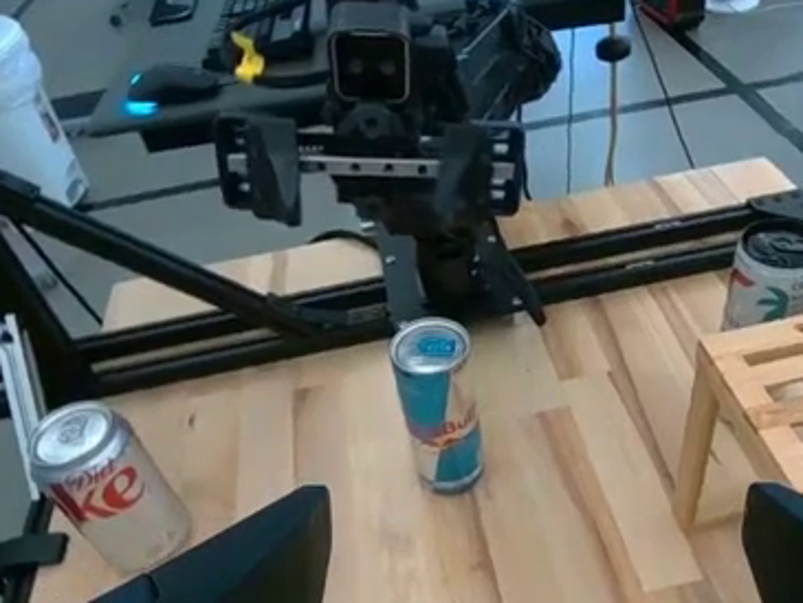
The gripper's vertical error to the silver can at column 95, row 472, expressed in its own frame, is 15.3 centimetres down.
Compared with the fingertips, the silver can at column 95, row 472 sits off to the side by 25.5 centimetres to the left.
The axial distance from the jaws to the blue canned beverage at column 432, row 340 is 35.2 centimetres.
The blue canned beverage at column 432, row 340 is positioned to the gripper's left.
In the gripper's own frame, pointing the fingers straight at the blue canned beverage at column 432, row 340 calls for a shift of 4.2 centimetres to the left and 7.9 centimetres down.
